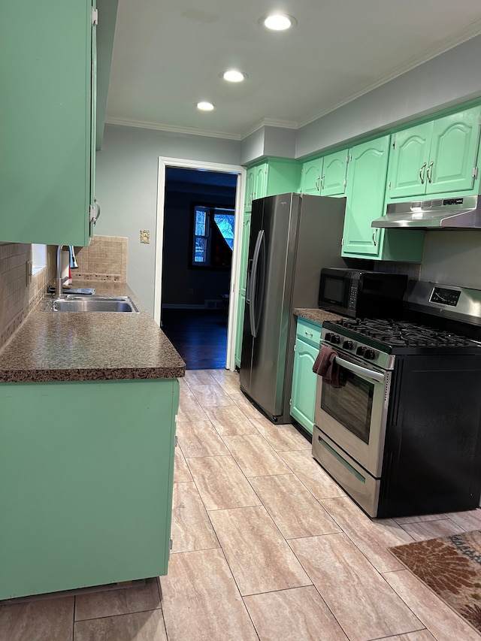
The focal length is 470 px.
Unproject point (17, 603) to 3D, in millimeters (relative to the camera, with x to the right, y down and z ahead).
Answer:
(-782, 992, 1646)

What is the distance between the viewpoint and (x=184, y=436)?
3227 mm

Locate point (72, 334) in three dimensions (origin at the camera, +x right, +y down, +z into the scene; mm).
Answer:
(-705, 60, 1970)

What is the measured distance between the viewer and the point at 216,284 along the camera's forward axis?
9.48 meters

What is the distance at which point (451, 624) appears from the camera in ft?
5.54

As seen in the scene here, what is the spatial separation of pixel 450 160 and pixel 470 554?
1924mm

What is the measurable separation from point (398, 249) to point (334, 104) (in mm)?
1279

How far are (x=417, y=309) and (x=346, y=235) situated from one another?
816 mm

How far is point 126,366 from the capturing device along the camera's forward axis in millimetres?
1541

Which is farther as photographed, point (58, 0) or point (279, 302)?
point (279, 302)

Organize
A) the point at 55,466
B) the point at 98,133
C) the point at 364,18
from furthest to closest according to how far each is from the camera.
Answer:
1. the point at 98,133
2. the point at 364,18
3. the point at 55,466

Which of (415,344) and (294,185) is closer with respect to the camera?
(415,344)

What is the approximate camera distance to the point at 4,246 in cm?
168

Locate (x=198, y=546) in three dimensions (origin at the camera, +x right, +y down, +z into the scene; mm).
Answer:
(-187, 996, 2064)

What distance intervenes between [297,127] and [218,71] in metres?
1.35

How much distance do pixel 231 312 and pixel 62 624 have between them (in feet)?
12.0

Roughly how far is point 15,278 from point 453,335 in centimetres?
222

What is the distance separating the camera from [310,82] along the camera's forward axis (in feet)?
10.0

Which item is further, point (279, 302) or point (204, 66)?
point (279, 302)

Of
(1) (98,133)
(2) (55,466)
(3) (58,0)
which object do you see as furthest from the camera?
(1) (98,133)

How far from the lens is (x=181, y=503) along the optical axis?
2402 millimetres

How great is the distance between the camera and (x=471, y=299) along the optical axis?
2.56 meters

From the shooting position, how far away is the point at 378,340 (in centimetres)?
231
